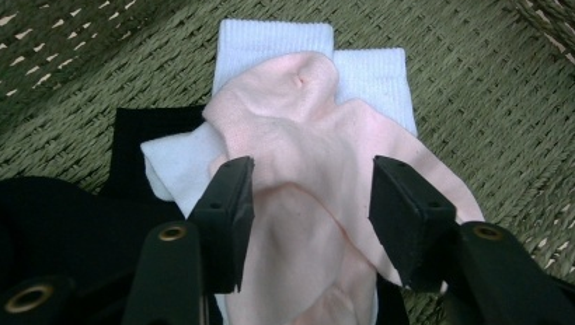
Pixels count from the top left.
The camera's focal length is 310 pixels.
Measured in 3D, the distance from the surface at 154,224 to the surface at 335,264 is 9.3 centimetres.
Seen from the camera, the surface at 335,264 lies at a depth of 12.2 centimetres.
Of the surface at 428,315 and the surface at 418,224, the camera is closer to the surface at 418,224.
